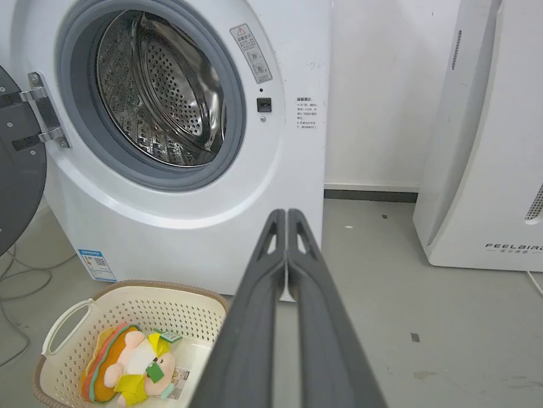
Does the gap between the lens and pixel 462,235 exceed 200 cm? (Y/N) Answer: N
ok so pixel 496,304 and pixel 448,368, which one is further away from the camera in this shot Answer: pixel 496,304
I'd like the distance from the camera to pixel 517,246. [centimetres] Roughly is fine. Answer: around 64 cm
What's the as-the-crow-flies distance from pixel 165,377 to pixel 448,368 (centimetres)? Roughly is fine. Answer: around 55 cm
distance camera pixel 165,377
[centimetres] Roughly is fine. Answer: around 51 cm
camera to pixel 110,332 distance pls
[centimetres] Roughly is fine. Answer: around 56 cm
